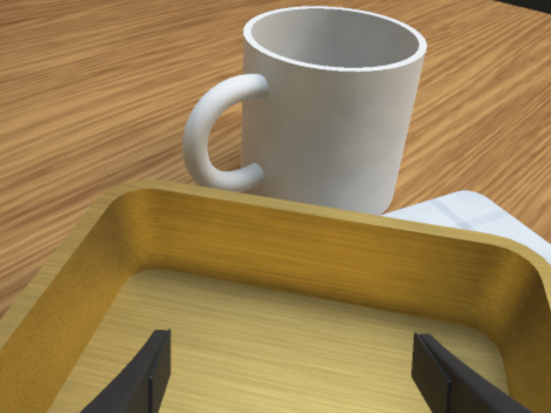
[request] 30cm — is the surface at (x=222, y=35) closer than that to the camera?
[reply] no
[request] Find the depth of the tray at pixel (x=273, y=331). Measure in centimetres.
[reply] 19.2cm, roughly.
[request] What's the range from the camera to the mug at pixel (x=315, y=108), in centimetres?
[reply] The depth is 20.7cm.
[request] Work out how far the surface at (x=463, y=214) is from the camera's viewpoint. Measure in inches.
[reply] Somewhere near 10.2in.
